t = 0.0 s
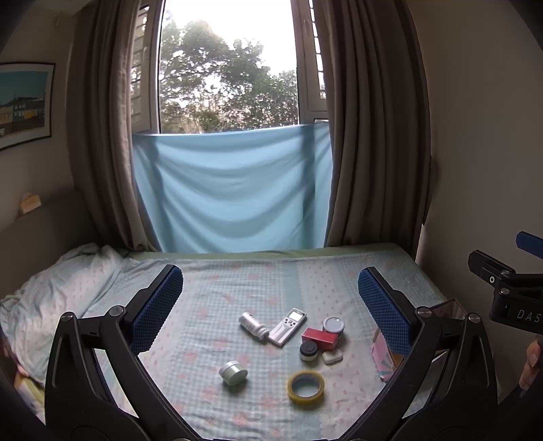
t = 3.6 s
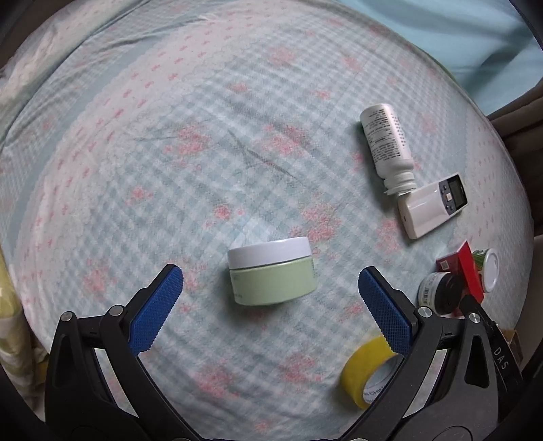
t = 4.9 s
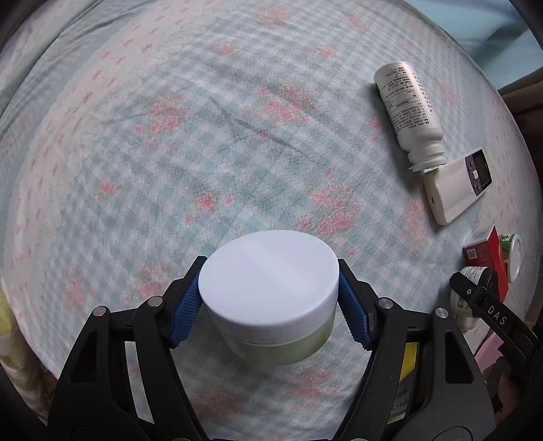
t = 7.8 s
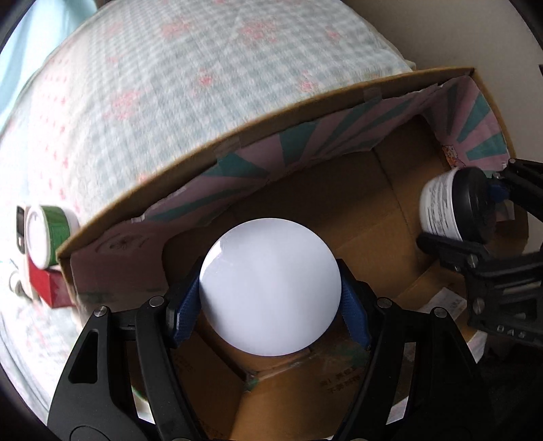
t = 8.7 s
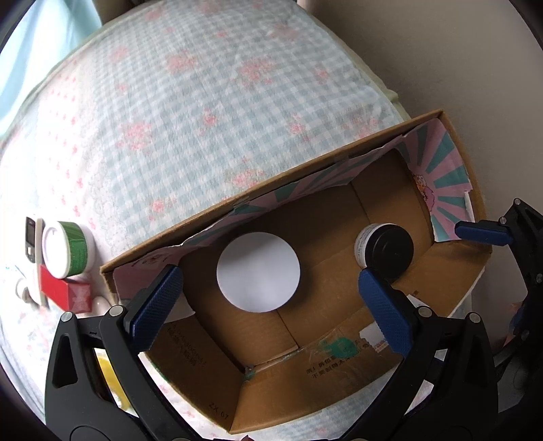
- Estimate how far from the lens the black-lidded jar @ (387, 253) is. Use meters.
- 0.167 m
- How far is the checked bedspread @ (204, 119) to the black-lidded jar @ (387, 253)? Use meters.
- 0.235 m
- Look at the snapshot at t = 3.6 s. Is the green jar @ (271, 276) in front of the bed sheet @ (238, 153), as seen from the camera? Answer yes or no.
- yes
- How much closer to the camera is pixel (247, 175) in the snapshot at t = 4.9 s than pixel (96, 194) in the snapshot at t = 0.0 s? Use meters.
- 0.789 m
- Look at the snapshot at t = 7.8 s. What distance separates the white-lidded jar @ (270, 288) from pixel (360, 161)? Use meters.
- 0.135 m
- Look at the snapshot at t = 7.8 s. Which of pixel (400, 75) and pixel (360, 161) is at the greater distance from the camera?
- pixel (360, 161)
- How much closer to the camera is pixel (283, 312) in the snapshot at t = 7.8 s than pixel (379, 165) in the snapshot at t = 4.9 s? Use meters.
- 0.080 m
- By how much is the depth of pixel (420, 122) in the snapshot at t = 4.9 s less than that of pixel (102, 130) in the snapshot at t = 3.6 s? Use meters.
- 0.071 m
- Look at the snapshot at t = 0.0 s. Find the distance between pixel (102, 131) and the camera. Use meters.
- 0.781 m
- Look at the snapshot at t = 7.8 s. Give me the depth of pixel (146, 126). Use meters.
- 0.163 m
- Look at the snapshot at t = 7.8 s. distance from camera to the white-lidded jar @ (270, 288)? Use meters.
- 0.089 m
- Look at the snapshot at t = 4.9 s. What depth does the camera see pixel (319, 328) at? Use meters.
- 0.081 m
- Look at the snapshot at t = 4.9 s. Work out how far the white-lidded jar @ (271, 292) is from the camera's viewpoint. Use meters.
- 0.081 m
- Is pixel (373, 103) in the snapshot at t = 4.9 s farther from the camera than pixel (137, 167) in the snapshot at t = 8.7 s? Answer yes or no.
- no
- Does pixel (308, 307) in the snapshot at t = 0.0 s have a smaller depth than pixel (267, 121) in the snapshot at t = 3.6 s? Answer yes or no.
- no
